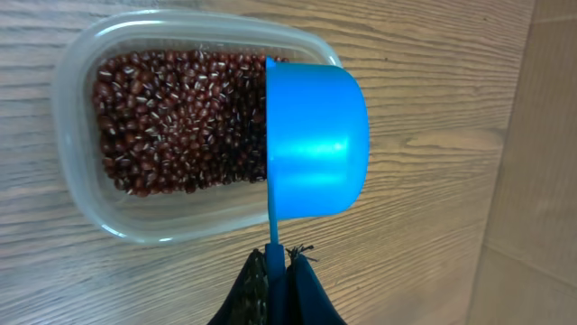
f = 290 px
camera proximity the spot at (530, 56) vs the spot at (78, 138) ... the spot at (78, 138)
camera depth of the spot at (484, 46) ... 0.394 m
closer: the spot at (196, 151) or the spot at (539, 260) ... the spot at (196, 151)
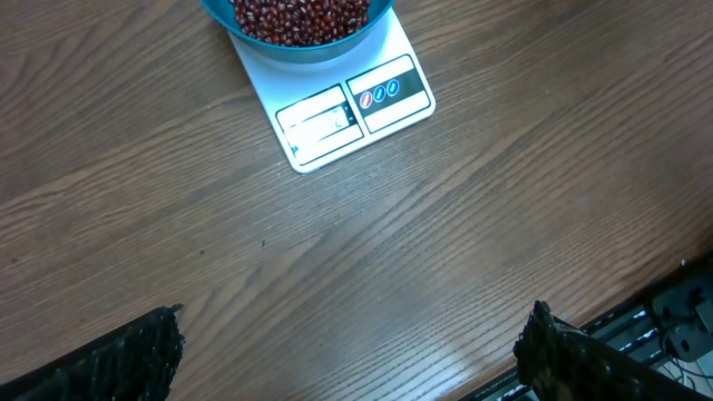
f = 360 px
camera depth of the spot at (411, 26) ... 0.370 m
